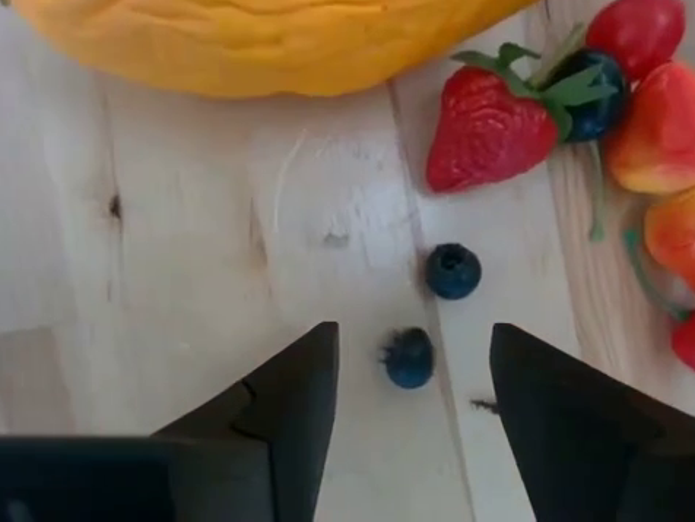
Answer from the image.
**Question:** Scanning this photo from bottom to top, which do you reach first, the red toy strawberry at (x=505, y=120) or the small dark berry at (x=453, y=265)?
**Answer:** the small dark berry

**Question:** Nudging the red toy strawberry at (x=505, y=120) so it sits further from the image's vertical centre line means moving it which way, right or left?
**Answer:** right

